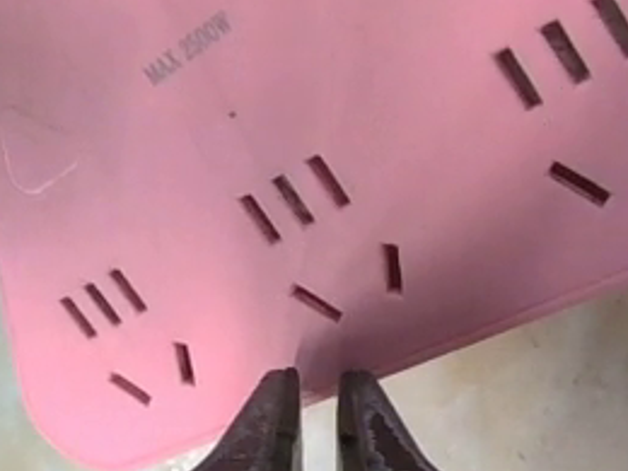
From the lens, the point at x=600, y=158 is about 11.7 cm away.
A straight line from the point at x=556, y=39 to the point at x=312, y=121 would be 3.3 cm long.
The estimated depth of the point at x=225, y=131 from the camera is 13.8 cm.
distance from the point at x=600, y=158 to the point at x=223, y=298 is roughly 6.0 cm
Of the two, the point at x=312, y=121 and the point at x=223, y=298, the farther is the point at x=223, y=298.
